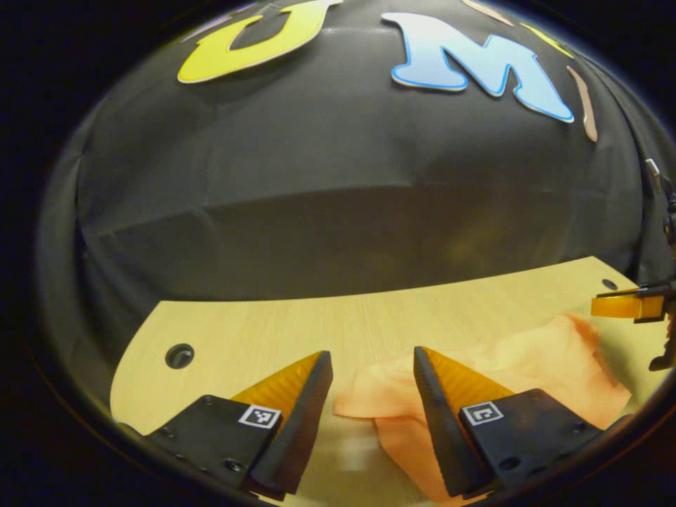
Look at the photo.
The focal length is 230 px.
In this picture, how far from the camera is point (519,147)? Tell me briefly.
It's about 0.253 metres away.
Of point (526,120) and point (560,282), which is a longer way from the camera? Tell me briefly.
Point (560,282) sits farther back.
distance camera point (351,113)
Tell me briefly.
Around 0.260 metres.
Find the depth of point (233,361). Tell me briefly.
Its depth is about 0.222 metres.
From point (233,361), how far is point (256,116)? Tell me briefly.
The distance is about 0.376 metres.
